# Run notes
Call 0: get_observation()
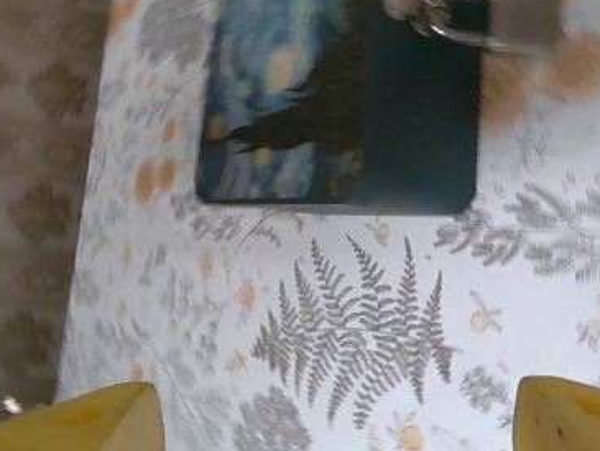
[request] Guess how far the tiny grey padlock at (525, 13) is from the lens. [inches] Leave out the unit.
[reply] 10.0
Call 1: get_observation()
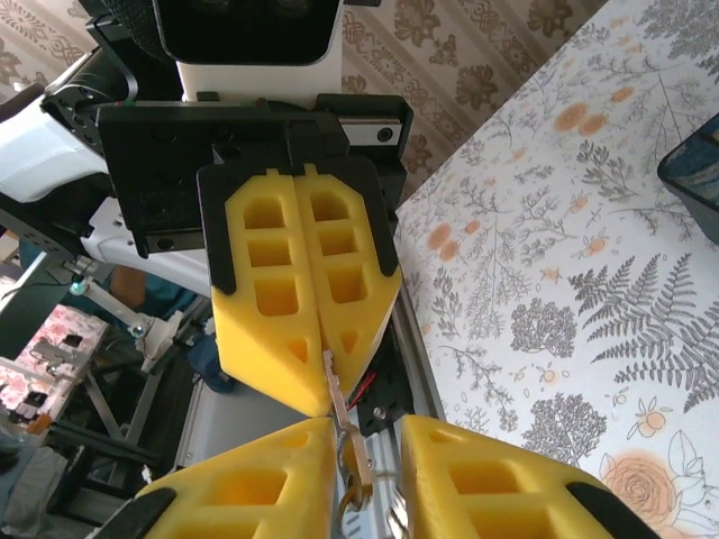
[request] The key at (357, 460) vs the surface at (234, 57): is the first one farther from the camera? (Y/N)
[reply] N.
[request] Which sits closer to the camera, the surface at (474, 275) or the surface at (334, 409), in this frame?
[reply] surface at (334, 409)
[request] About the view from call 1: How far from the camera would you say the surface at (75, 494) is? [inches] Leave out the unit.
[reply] 88.5
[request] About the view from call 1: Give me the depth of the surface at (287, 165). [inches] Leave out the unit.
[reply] 5.0
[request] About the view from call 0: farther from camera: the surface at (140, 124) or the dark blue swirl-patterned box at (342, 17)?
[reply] surface at (140, 124)
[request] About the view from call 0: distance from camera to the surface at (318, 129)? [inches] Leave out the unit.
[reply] 10.4
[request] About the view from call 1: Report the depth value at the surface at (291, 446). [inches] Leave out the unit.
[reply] 3.0
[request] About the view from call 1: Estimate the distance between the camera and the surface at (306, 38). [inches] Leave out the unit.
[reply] 4.8
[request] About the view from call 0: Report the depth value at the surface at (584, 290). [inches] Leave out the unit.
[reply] 9.7
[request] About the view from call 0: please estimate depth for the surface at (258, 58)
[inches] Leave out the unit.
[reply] 12.0
